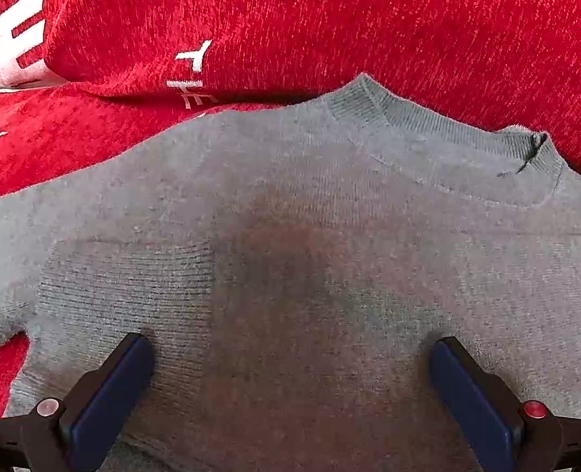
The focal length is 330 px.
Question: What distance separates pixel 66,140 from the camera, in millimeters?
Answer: 222

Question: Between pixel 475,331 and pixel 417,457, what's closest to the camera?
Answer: pixel 417,457

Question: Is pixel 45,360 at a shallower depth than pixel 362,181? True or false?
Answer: True

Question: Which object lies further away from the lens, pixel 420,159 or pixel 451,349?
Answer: pixel 420,159

